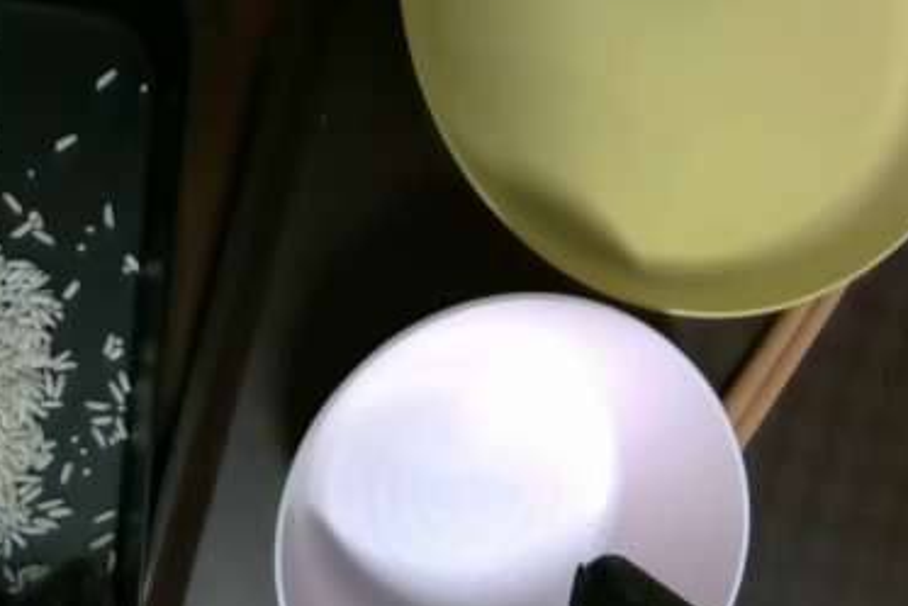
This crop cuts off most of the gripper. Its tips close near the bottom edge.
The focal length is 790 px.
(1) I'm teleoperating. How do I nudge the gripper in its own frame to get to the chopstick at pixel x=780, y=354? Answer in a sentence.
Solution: Move 0.140 m to the right, 0.047 m down and 0.149 m forward.
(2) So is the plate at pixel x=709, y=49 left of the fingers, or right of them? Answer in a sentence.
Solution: To center on the plate at pixel x=709, y=49, the arm must translate right.
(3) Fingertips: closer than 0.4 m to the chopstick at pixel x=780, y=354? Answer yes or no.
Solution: yes
